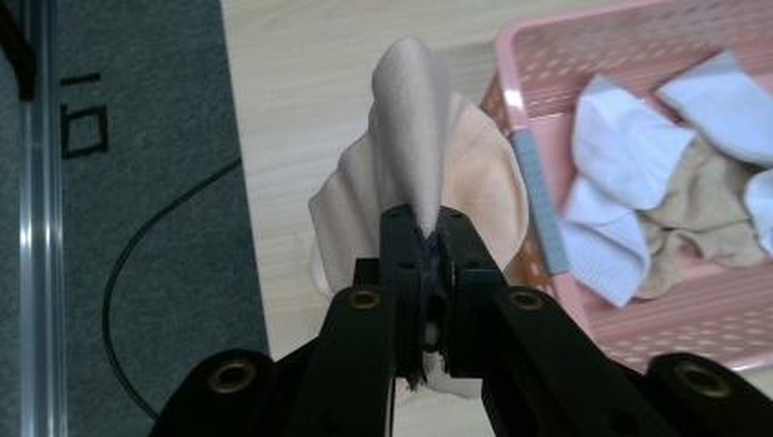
**Would the white sock near (629, 142) make it through a 4 inches-wide passage? Write 1 for yes and 0 for no.**
1

